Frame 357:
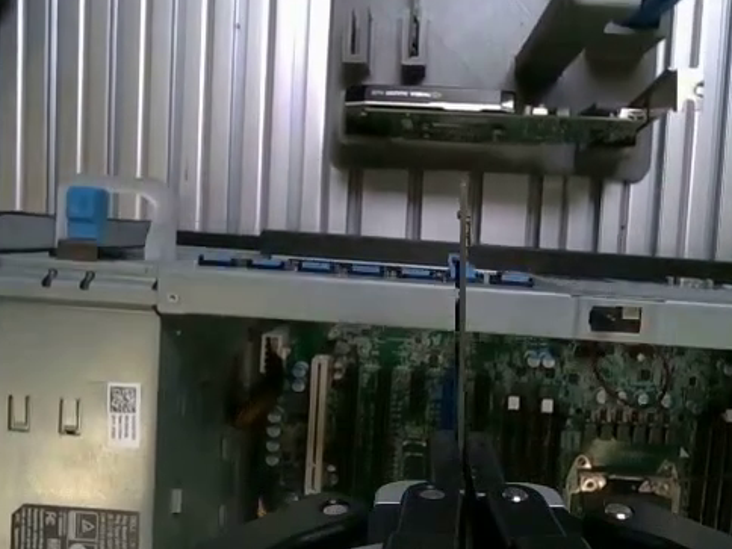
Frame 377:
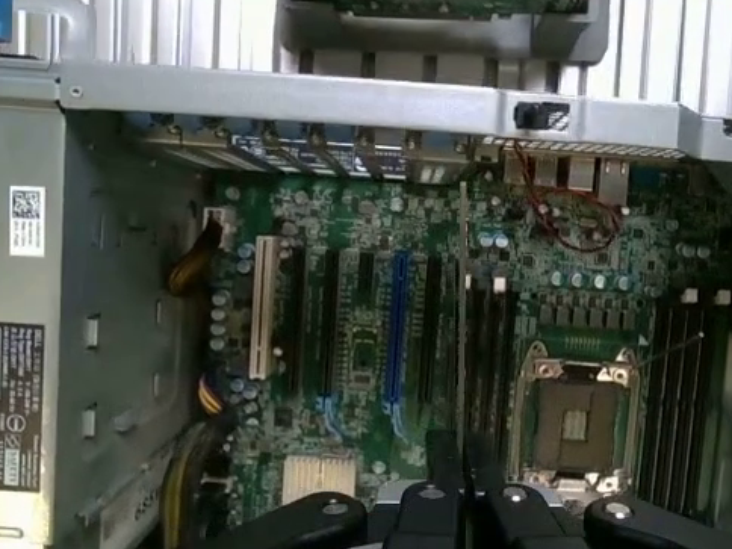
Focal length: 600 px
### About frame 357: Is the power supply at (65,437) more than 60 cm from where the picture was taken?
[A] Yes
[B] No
B

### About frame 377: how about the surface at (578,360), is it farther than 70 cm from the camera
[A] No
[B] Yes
A

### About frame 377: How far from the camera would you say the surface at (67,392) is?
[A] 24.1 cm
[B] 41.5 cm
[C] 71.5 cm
A

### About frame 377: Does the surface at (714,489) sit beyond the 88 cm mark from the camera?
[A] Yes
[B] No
B

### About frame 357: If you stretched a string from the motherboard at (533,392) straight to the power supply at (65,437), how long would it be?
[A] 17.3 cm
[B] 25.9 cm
B

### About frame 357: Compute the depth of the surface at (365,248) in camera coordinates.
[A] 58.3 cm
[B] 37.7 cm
B

